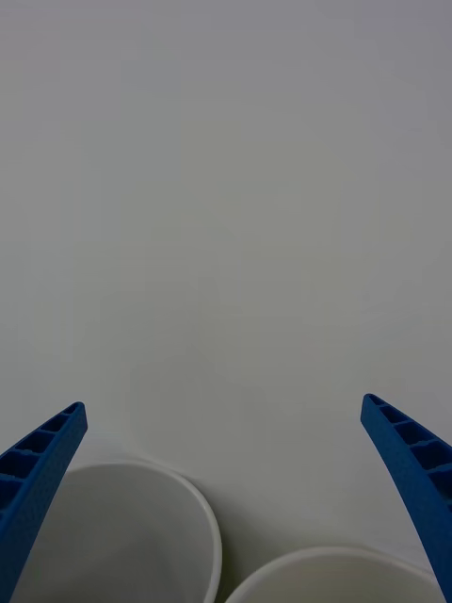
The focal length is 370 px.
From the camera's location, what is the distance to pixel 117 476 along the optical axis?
0.367m

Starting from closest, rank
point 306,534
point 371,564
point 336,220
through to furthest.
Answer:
1. point 336,220
2. point 371,564
3. point 306,534

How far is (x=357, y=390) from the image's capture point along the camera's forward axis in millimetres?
248

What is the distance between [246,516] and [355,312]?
0.217 m

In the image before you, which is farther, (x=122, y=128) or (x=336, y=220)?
(x=122, y=128)

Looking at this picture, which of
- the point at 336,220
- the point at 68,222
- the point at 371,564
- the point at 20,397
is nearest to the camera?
the point at 336,220

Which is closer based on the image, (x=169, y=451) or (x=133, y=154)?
(x=133, y=154)

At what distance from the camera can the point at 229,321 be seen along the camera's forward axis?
28.2 centimetres

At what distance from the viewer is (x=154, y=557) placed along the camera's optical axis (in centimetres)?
35.7

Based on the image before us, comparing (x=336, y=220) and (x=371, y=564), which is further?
(x=371, y=564)

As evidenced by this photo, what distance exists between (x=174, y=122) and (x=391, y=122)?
0.486ft

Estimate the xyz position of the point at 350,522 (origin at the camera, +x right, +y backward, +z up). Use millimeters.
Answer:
(98, -278, -166)

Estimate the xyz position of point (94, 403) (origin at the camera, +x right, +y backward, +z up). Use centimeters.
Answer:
(-13.3, -38.4, -10.4)

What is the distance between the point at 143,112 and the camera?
0.924 feet

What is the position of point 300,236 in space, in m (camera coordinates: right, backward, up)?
(0.051, -0.241, 0.044)

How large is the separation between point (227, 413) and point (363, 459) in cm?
10.8

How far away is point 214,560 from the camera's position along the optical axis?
0.887ft

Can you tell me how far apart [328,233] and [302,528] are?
0.239 meters

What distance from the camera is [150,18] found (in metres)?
0.265

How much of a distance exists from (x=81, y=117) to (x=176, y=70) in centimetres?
10.0

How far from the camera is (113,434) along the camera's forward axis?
15.07 inches

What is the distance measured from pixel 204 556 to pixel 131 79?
379 mm

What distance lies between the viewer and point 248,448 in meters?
0.306
